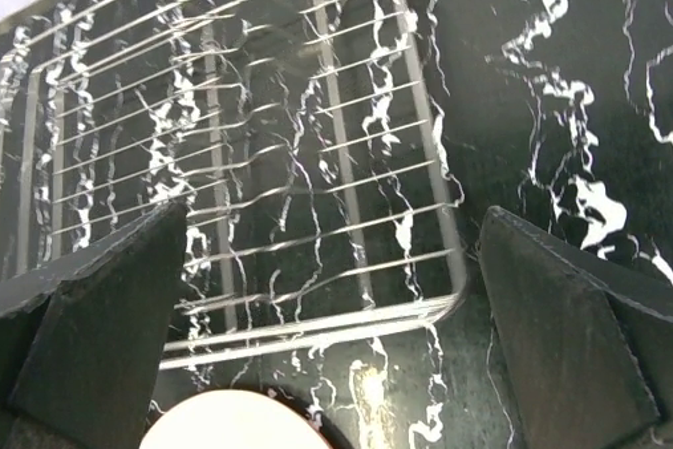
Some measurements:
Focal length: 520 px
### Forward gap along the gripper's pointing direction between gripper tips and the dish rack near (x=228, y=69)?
Estimated 28.4 centimetres.

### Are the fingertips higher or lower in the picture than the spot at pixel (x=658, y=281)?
The fingertips are higher in the picture.

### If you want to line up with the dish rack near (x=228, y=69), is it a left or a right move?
The answer is left.

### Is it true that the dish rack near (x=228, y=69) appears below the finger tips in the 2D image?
No.

